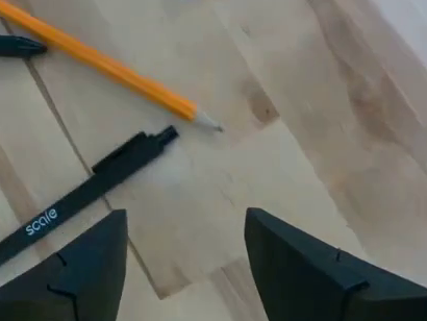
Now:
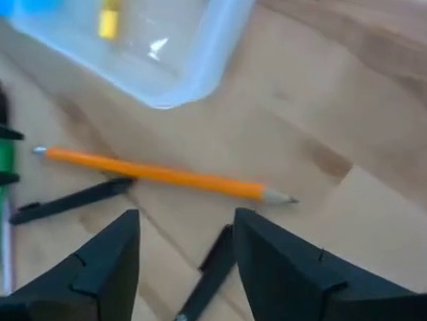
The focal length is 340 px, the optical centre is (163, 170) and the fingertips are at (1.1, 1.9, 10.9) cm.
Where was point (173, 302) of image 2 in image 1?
[41, 194]
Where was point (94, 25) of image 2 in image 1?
out of view
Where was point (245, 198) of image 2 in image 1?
[172, 111]
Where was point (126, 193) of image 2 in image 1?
[28, 59]
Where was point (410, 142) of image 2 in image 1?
[327, 114]
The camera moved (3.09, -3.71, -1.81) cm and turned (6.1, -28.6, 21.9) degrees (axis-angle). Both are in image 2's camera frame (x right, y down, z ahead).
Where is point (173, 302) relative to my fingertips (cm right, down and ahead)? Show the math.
Same point in image 1: (41, 194)
Lens distortion: small
Corrected for the turn = (41, 194) rotated by (-6.1, 28.6, -21.9) degrees = (236, 240)
Parallax in x = 236 - 173 = 63 px
Pixels from centre = 236 - 163 = 73 px
Depth = (focal length * move right - pixels from centre * move ahead) / parallax = (340 * 3.09 - 73 * (-1.81)) / 63 = (1050.6 - (-132.13)) / 63 = 1182.73 / 63 = 18.8 cm
Right of the camera = (x - centre x) * depth / focal length = (173 - 163) * 18.8 / 340 = 0.6 cm
Down from the camera = (y - centre y) * depth / focal length = (302 - 170) * 18.8 / 340 = 7.3 cm
Offset = (right, down, depth) - fingertips = (0.6, 7.3, 18.8) - (1.1, 1.9, 10.9) = (-0.5, 5.4, 7.9) cm
Between the fingers? no
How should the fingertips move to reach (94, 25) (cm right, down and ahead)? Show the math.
Same point in image 1: out of view, so can't triangulate
Depth by eye ~ 20.4 cm
Right of the camera = (x - centre x) * depth / focal length = (94 - 163) * 20.4 / 340 = -4.1 cm
Down from the camera = (y - centre y) * depth / focal length = (25 - 170) * 20.4 / 340 = -8.7 cm
Offset = (right, down, depth) - fingertips = (-4.1, -8.7, 20.4) - (1.1, 1.9, 10.9) = (-5.2, -10.6, 9.5) cm
Between the fingers? no
